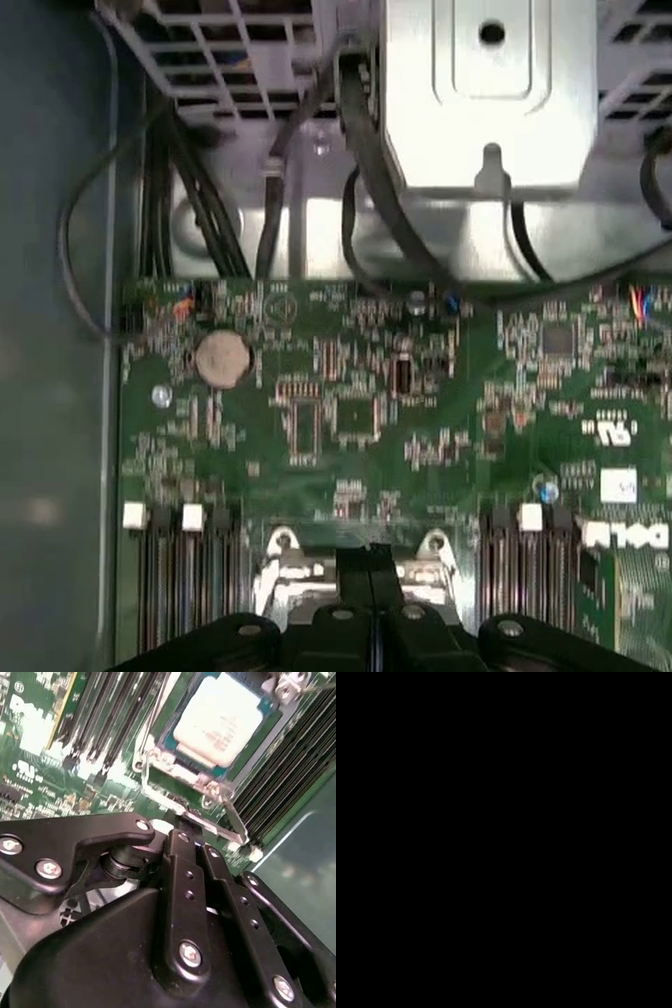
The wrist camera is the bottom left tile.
The distance from the camera to the metal socket bracket at pixel column 178, row 772 is 18.3 centimetres.
Measured from the camera, the closer of the spot at pixel column 216, row 927 and the spot at pixel column 158, row 782 is the spot at pixel column 216, row 927.
From the viewpoint of this photo, the spot at pixel column 197, row 960 is 6.2 centimetres away.
The depth at the spot at pixel column 138, row 788 is 19.4 centimetres.
